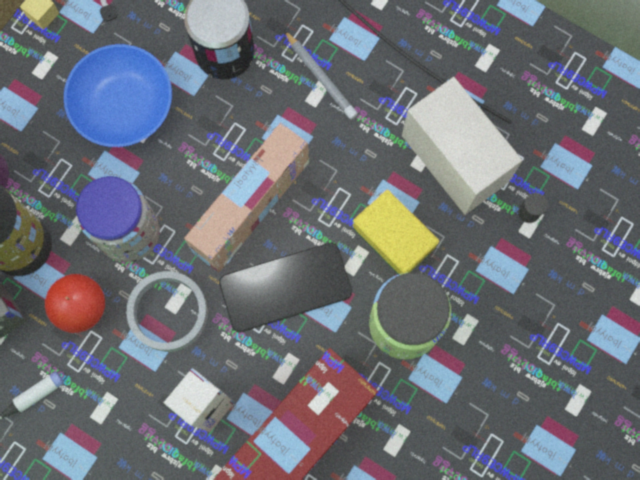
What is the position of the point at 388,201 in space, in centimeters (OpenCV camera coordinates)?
(8.0, -4.5, 125.5)

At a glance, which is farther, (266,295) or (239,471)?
(266,295)

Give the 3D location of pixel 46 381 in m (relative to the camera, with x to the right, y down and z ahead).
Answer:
(-0.313, 0.162, 1.232)

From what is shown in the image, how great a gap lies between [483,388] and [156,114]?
0.509 metres

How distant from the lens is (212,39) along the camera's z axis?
1.220 m

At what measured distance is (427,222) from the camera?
1.287m

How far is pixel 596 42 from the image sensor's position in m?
1.335

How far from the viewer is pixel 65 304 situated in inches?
47.47

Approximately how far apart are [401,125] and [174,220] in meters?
0.298

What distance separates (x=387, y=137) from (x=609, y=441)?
0.441 m

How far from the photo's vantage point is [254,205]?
120.8 centimetres

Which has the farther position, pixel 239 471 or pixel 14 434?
pixel 14 434

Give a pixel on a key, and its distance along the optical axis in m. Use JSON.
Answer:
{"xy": [107, 11], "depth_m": 1.342}

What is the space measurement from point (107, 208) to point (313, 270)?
25.5cm

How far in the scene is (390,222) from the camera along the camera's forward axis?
4.101 feet

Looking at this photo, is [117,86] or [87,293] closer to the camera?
[87,293]

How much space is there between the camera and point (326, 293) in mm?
1261

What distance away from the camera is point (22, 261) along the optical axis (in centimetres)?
121.7

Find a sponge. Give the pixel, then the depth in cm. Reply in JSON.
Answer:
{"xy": [395, 233], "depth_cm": 124.7}
